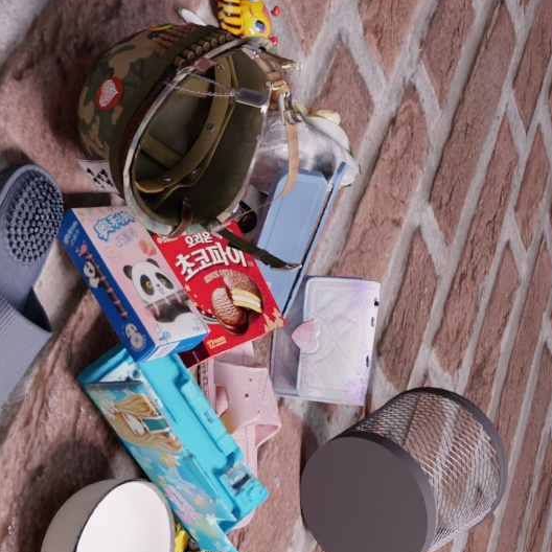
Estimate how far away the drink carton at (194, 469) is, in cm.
102.9
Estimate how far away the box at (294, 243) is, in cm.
110.6
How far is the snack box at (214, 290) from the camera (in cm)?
101.6
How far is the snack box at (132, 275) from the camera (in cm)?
88.8
